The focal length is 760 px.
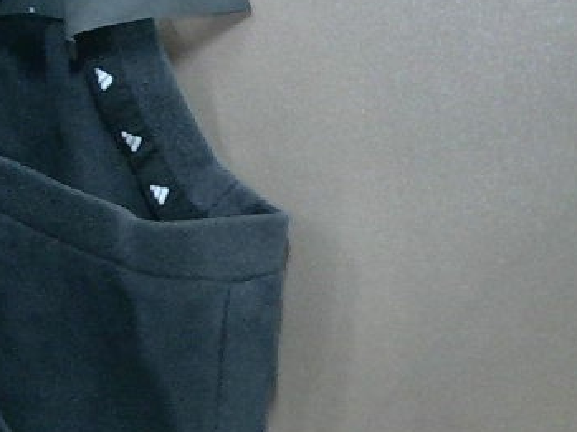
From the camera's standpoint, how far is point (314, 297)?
203 millimetres

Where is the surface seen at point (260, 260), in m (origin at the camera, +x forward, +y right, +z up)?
(0.191, -0.007, -0.011)

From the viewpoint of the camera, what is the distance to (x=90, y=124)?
0.216m

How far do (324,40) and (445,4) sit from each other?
0.035 metres

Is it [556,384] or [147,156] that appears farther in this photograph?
[147,156]

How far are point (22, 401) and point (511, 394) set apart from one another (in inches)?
4.91

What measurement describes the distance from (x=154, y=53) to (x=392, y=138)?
7.3 cm

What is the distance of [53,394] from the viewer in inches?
7.89

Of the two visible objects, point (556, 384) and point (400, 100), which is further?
point (400, 100)

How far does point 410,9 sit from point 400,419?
4.42 inches

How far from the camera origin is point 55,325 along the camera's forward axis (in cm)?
20.4

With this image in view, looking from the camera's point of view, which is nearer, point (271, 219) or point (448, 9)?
point (271, 219)

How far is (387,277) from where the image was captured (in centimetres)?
20.1

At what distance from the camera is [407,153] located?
0.208 metres

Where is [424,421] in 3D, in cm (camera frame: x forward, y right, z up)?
(19.2, 3.3, -5.0)

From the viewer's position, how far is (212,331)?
191 mm

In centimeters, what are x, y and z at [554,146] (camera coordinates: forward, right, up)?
(20.2, 6.9, 1.8)

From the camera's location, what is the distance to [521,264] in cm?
19.7

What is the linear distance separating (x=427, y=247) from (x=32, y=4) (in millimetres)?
133

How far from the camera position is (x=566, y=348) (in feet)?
0.625

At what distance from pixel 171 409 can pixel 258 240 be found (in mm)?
48
